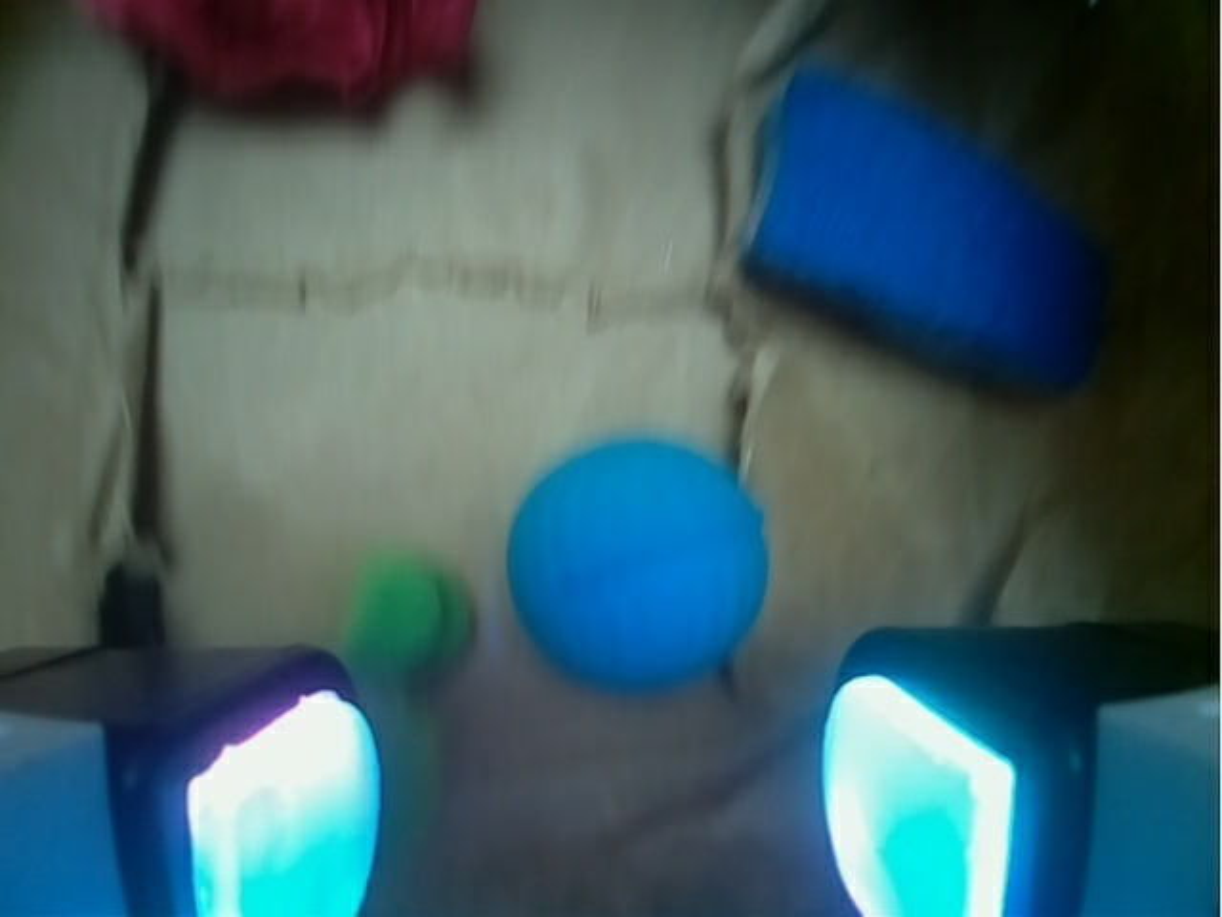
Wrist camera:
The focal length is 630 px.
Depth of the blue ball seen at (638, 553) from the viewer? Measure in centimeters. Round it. 9 centimeters.
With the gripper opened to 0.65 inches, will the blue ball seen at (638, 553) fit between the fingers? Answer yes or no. No.
